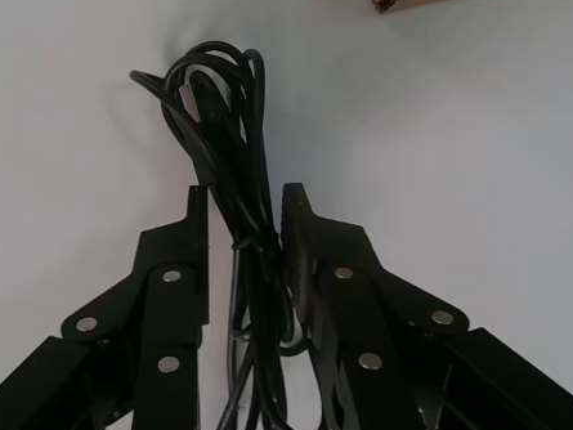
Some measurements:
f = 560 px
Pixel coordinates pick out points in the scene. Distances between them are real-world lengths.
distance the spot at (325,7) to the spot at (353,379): 16.4 cm
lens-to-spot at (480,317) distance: 22.7 cm
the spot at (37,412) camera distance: 7.4 cm
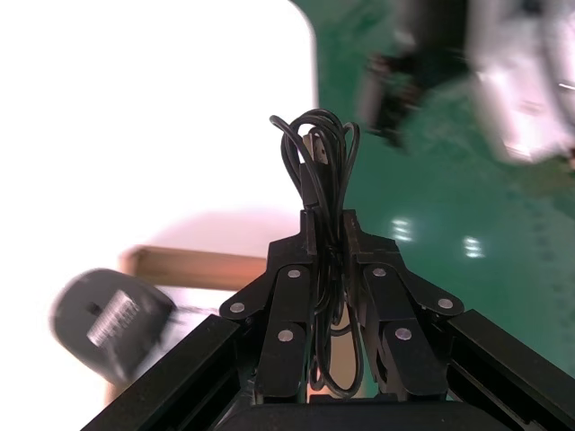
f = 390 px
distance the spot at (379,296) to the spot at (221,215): 34.8 cm
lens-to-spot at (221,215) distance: 43.6 cm
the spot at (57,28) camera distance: 37.3 cm
